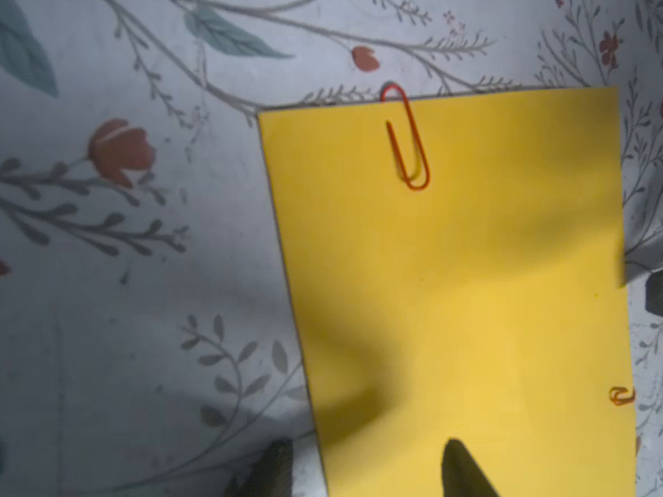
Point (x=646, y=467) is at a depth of 17.7 centimeters.
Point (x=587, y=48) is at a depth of 13.5 centimeters.
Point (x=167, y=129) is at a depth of 8.4 centimeters.
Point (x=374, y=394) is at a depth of 11.0 centimeters.
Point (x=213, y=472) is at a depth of 9.4 centimeters.
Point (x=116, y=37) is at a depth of 7.9 centimeters.
